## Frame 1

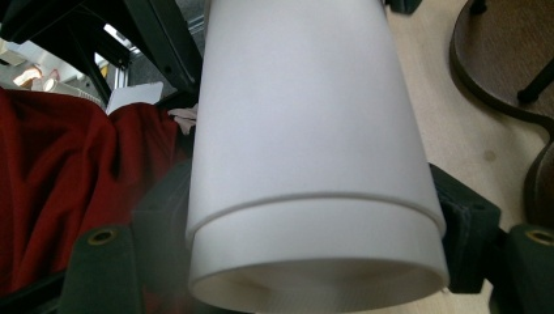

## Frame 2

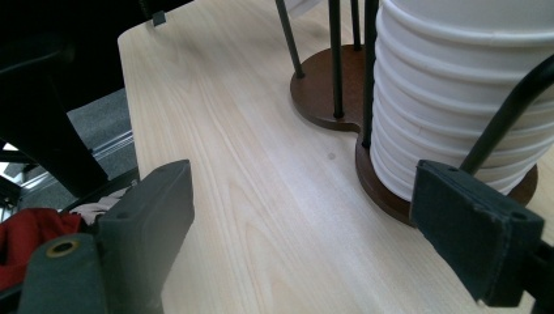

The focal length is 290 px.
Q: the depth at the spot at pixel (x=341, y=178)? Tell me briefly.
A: 20.7 cm.
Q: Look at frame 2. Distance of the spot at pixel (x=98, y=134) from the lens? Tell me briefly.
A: The depth is 144.2 cm.
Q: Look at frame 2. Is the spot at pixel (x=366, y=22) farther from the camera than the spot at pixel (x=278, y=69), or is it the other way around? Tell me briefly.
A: The spot at pixel (x=278, y=69) lies farther out.
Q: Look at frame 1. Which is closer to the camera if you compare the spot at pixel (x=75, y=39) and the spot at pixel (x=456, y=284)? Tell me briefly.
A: The spot at pixel (x=456, y=284), I think.
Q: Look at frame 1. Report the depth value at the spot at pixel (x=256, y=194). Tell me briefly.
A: Maybe 5.4 cm.
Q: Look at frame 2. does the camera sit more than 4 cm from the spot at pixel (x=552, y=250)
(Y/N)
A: Y.
